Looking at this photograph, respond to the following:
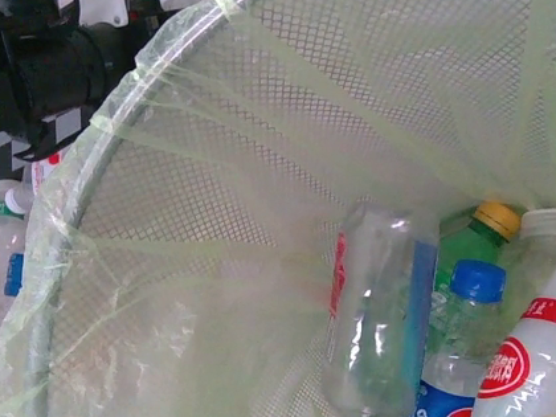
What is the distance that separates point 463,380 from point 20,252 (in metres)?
0.494

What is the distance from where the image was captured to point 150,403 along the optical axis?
0.211 metres

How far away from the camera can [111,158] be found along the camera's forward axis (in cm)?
19.0

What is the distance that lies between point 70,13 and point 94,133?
25.1 cm

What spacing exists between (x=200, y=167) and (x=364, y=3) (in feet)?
0.293

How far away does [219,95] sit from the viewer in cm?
19.5

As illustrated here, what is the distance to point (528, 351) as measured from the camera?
0.246 metres

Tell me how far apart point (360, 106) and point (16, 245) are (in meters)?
0.499

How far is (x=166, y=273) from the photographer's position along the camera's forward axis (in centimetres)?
22.5

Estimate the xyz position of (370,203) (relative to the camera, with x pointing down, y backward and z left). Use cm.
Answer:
(-0.3, -29.4, -5.2)

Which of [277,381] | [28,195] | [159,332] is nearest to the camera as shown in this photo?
[159,332]

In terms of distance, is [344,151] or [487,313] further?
[487,313]

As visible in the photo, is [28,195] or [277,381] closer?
[277,381]

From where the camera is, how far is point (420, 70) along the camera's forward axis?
201mm

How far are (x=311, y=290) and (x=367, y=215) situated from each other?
2.29 inches

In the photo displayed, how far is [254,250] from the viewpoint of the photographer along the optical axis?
26.5cm

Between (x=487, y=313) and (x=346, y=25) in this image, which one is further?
(x=487, y=313)

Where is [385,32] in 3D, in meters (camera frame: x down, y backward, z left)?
(-0.060, -0.182, -0.037)

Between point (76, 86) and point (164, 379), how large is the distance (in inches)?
10.06

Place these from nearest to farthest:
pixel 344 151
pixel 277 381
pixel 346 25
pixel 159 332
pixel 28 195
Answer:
1. pixel 346 25
2. pixel 159 332
3. pixel 344 151
4. pixel 277 381
5. pixel 28 195

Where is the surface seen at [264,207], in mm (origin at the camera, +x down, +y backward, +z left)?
(0, -254, 7)

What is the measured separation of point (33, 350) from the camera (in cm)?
18.5

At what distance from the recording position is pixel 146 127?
7.49 inches
